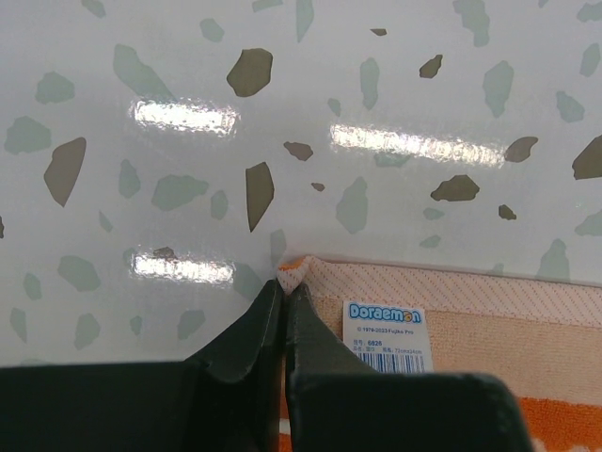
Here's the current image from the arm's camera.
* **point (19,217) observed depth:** 14 cm.
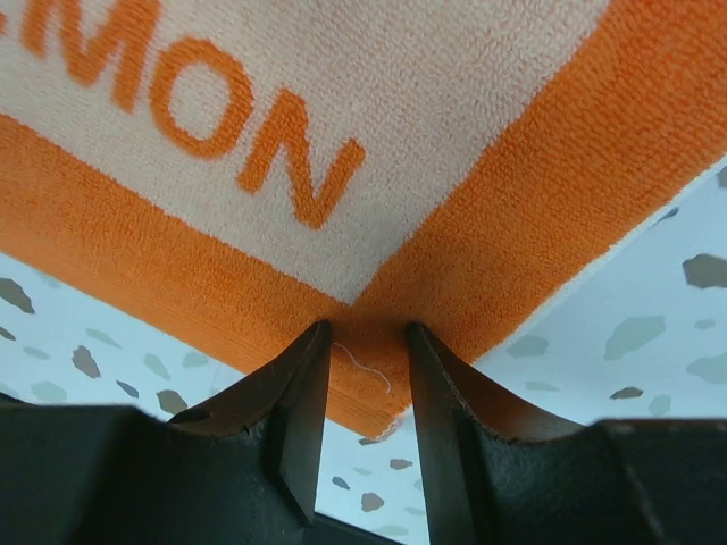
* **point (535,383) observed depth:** 16 cm.
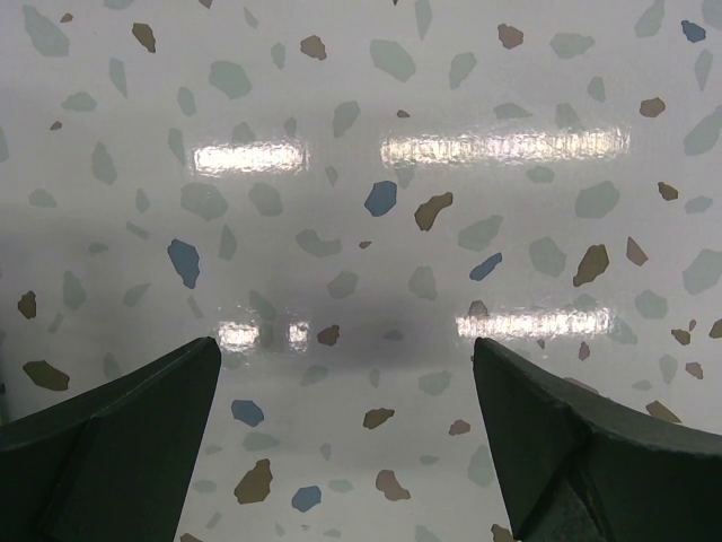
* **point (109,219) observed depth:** 19 cm.
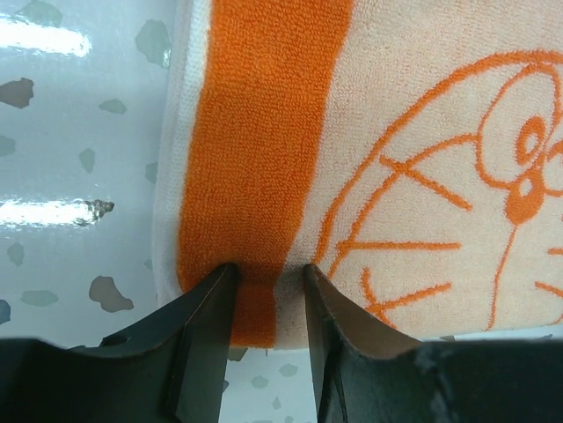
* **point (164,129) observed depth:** 13 cm.
